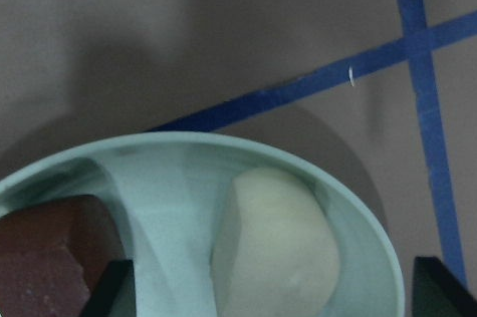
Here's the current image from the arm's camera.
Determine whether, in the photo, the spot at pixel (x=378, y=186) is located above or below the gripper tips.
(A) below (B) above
B
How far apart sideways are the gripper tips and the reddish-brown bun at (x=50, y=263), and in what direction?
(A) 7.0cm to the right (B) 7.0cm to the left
B
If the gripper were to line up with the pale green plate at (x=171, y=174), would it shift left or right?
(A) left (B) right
A
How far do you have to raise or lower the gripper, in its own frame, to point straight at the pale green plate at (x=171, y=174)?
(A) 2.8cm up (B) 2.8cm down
A
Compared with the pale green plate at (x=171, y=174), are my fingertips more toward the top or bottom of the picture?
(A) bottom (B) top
A
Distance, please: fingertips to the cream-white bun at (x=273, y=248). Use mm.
10mm.
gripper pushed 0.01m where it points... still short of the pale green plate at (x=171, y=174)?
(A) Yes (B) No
A
